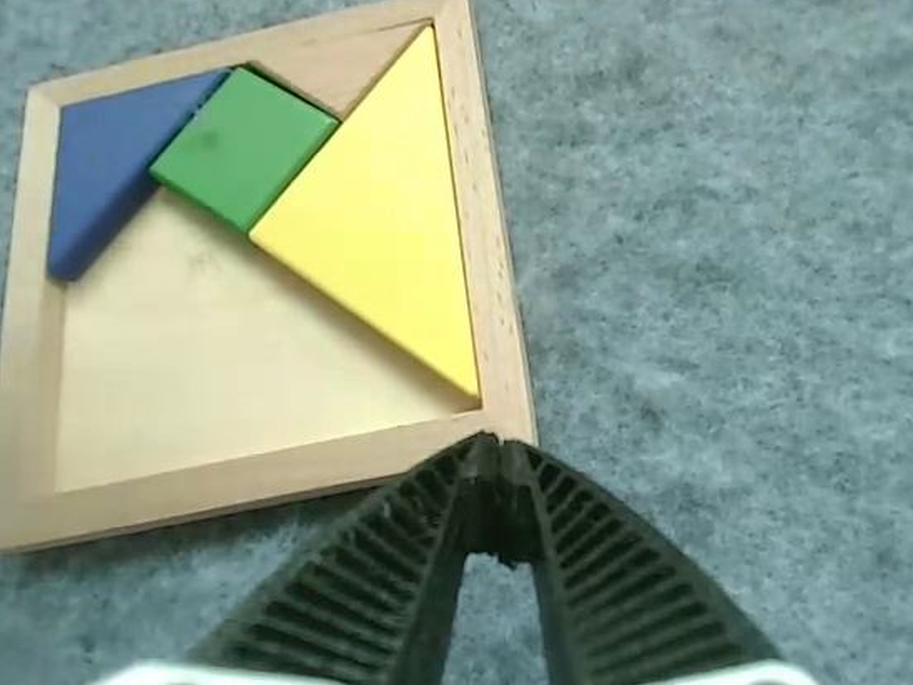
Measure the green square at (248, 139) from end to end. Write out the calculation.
True span ≈ 3.4 cm
Edges: (196, 202), (287, 94)
Span in pixels = sqrt((287 - 196)^2 + (202 - 94)^2) = 141 px
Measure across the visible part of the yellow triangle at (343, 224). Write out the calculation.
True span ≈ 4.7 cm
Edges: (252, 236), (455, 211)
Span in pixels = sqrt((455 - 252)^2 + (236 - 211)^2) = 205 px
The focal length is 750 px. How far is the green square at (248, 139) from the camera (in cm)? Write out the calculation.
Distance from the camera = focal length * true span / span in pixels = 750 * 3.4 / 141 = 18.1 cm
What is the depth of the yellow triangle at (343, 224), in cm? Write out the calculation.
Distance from the camera = focal length * true span / span in pixels = 750 * 4.7 / 205 = 17.2 cm
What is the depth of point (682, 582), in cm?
8.9
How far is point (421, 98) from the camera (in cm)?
17.7
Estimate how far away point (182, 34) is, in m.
0.209
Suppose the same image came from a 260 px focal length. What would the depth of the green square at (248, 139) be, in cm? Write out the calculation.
Distance from the camera = focal length * true span / span in pixels = 260 * 3.4 / 141 = 6.3 cm
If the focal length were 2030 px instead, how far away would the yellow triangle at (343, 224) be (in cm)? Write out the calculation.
Distance from the camera = focal length * true span / span in pixels = 2030 * 4.7 / 205 = 46.5 cm
